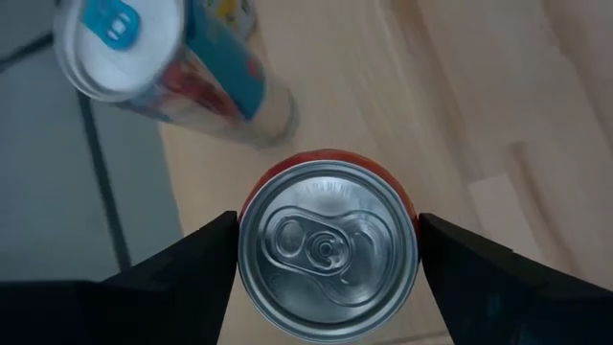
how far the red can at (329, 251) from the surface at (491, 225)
Around 29 cm, point to point.

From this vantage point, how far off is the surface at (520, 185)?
I'd say 32 cm.

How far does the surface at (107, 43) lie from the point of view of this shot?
Maybe 10 cm.

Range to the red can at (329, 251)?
I'd say 10 cm.

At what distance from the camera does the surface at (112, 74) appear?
Close to 10 cm.

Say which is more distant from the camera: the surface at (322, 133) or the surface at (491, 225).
The surface at (491, 225) sits farther back.

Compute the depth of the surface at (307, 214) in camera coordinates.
About 10 cm.

